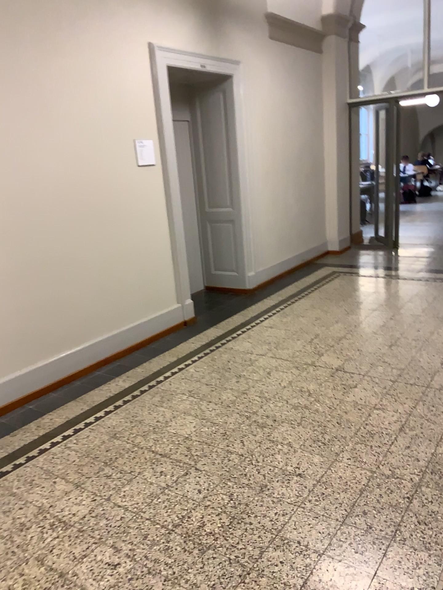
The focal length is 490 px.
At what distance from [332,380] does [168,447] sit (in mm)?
1265

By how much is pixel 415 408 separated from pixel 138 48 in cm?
343

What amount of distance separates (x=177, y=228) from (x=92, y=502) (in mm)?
2805

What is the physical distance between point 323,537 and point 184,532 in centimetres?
57

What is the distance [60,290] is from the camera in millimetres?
3617

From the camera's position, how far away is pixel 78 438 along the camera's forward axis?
2.88 meters

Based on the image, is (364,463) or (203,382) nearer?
(364,463)

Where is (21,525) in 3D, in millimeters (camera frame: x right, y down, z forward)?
(-889, 1056, 2193)

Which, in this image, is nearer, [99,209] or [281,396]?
[281,396]

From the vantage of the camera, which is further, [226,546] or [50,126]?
[50,126]

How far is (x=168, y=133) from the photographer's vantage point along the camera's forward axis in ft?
14.5

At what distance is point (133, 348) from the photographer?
4.23 m

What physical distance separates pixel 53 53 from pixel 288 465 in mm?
3069

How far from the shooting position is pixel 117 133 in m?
3.93

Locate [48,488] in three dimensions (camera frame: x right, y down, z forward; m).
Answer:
(-0.85, 0.99, 2.44)

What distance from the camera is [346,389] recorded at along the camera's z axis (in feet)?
10.6

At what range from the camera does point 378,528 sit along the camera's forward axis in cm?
202

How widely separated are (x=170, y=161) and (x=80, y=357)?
1.91m

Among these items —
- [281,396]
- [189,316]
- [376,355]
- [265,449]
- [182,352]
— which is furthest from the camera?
[189,316]

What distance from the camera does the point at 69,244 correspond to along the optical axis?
365 cm

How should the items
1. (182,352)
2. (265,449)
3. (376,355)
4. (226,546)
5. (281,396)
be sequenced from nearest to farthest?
1. (226,546)
2. (265,449)
3. (281,396)
4. (376,355)
5. (182,352)

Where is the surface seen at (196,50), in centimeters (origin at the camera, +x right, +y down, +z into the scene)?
(-23, -225, 465)

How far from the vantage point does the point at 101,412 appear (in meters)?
3.16
